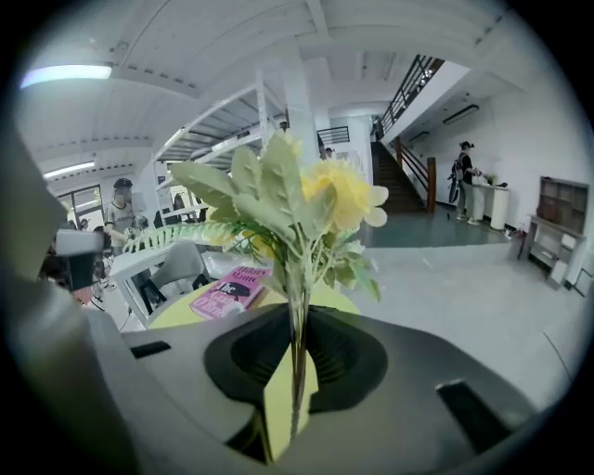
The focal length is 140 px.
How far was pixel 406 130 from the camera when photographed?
2852 mm

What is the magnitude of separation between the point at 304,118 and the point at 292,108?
0.561 ft

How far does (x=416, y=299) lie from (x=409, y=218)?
1.911 m

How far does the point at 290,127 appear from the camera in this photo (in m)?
1.154

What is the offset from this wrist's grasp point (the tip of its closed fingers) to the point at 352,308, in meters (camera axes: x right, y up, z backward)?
(0.150, -0.144, -0.220)

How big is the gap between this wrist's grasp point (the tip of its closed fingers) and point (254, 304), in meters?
0.318

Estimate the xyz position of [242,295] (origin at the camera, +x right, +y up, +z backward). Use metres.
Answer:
(-0.157, -0.176, -0.363)

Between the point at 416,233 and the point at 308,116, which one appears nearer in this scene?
the point at 308,116

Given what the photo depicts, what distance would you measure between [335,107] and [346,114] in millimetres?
689

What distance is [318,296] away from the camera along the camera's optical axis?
0.391 m

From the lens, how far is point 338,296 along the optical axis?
14.87 inches

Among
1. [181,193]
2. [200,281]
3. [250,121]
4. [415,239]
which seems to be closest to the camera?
[200,281]

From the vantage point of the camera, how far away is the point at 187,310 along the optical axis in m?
0.335

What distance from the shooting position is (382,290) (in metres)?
1.244

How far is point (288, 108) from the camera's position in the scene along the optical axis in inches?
42.85

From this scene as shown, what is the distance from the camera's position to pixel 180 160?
171.1 centimetres

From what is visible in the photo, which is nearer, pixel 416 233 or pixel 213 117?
pixel 213 117

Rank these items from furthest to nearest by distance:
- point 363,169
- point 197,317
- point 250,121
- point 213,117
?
point 363,169 → point 250,121 → point 213,117 → point 197,317

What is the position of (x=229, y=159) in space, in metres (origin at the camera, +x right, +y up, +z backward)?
(-0.695, 0.764, -1.245)

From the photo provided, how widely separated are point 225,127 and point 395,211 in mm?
3549

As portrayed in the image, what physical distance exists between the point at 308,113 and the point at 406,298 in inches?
78.37

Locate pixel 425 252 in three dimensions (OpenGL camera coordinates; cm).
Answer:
(149.0, -22.3, -128.2)

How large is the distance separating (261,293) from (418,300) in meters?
1.471

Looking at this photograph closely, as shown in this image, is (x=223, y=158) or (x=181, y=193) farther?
(x=181, y=193)

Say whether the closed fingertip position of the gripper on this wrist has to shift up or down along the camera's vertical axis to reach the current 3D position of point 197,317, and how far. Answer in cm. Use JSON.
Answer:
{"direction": "down", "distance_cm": 18.7}

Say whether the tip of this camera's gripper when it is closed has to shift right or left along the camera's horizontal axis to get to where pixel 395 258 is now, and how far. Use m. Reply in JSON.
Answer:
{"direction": "right", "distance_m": 1.157}

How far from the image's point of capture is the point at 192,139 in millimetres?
1260
